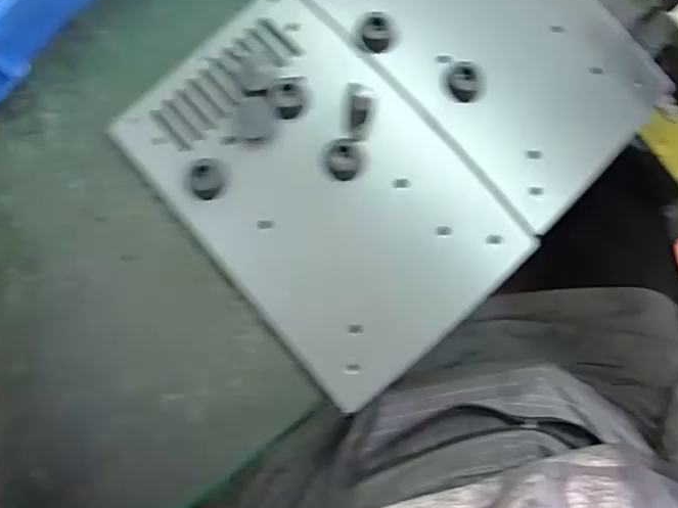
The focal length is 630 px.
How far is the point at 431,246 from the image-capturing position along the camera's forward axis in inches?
14.34

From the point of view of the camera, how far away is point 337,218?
36.5 cm

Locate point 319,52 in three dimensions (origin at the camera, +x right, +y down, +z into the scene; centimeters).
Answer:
(-0.9, -12.3, 37.5)

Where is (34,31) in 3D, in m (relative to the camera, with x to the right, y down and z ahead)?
(-0.201, -0.152, 0.369)

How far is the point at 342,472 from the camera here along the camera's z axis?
0.44 metres

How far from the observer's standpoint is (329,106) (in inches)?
14.64

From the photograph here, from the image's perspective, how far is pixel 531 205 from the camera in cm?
36.7

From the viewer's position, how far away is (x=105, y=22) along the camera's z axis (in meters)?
0.40

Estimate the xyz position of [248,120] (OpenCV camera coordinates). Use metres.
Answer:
(-0.053, -0.080, 0.370)

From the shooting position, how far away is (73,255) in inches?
14.79

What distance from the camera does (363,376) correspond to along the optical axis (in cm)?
35.9

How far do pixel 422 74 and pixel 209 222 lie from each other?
6.24 inches

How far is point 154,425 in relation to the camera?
0.37 metres

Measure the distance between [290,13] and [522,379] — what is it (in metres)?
0.32
